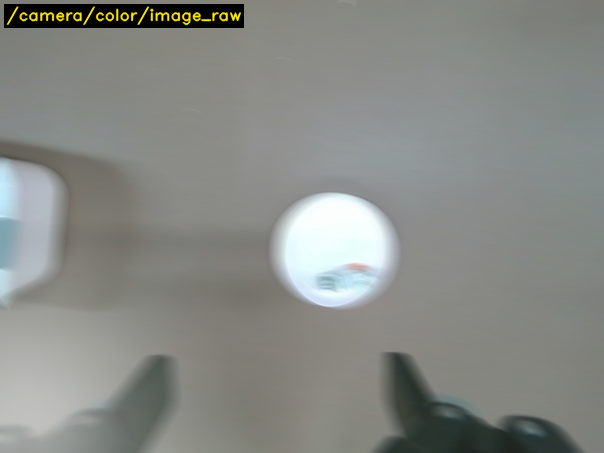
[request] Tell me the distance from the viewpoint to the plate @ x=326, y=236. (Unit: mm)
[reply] approximately 596mm
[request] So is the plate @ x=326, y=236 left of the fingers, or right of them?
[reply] right
